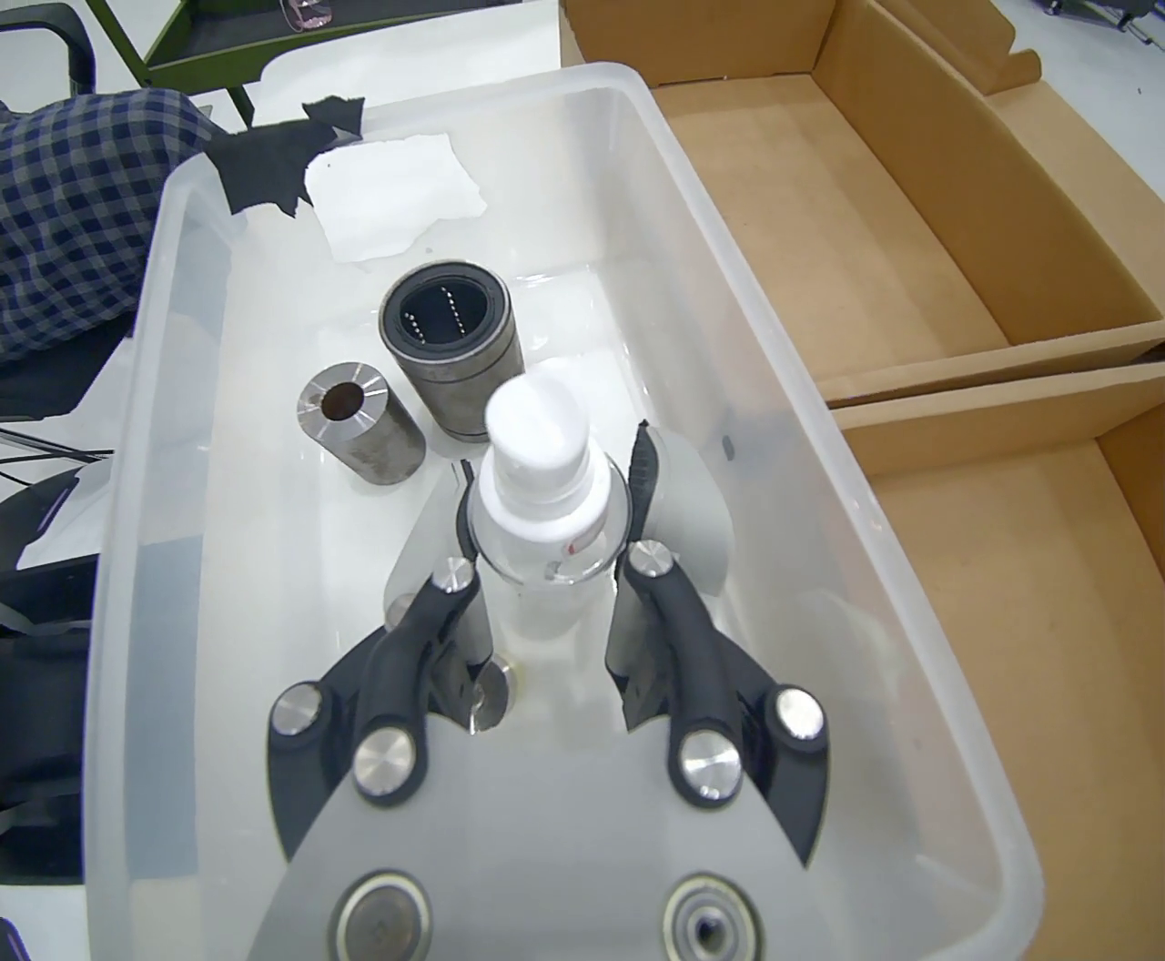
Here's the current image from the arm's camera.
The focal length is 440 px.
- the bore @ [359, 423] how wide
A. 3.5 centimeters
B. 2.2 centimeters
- A.
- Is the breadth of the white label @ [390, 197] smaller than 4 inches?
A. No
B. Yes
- B.
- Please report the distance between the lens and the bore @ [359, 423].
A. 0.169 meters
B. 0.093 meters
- A.
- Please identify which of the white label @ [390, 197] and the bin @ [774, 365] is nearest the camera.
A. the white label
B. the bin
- B.
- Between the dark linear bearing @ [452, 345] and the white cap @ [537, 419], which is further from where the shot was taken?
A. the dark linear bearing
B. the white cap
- A.
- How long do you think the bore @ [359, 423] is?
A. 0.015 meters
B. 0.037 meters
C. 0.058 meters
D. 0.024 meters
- C.
